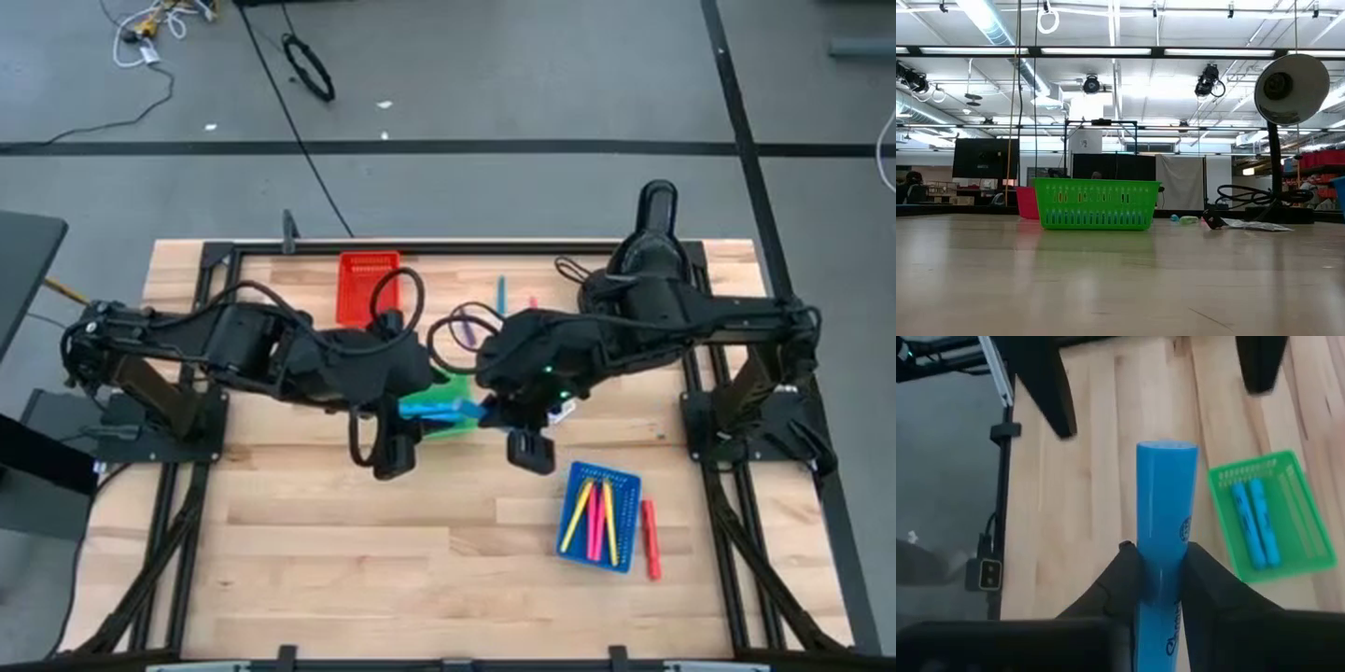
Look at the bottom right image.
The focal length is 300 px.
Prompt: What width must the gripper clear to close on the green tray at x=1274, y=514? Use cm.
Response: 11.6 centimetres.

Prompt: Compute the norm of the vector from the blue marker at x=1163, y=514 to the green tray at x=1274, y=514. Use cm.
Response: 38.0 centimetres.

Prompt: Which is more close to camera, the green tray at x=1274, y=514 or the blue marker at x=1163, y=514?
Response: The blue marker.

